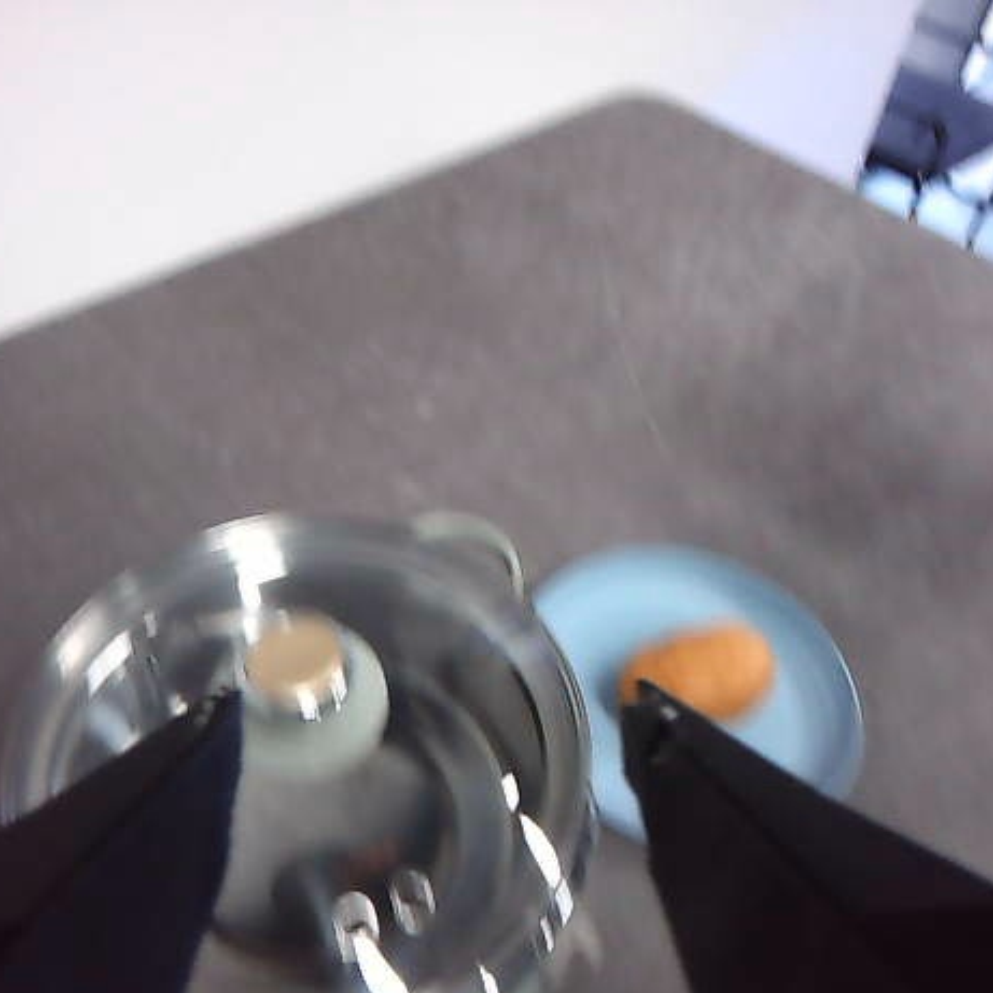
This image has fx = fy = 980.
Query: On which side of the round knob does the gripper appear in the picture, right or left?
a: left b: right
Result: b
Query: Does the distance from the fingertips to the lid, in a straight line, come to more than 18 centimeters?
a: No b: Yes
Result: b
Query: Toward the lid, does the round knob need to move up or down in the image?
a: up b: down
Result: b
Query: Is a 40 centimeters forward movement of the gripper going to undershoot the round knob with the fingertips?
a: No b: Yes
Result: a
